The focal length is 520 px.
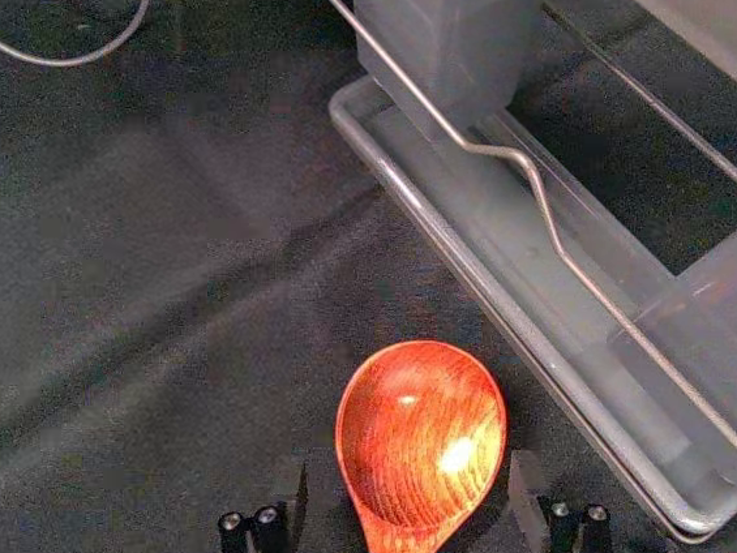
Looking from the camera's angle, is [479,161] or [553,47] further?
[553,47]

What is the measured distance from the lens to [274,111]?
269 millimetres

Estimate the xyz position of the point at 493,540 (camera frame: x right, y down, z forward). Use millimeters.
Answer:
(47, 100, 192)

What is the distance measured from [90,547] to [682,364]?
0.713 feet

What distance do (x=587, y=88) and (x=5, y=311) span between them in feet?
1.01

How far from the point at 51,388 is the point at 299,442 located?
0.11 m

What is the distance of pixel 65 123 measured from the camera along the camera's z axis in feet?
0.88

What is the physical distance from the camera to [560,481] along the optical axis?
0.653ft

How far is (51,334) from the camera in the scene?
226 millimetres

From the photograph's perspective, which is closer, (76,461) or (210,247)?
(76,461)

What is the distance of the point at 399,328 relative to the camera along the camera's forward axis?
223 millimetres

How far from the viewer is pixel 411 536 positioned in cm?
17.7

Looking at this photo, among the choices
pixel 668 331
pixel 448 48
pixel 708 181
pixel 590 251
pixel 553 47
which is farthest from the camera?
pixel 553 47

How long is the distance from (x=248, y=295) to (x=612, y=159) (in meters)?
0.19

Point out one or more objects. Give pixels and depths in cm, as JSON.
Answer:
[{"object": "tray lip", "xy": [510, 314], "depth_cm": 20.7}]

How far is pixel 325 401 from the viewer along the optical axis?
213 mm

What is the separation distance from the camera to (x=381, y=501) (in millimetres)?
183

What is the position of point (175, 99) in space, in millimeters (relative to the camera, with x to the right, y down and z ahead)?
(-102, -94, 272)
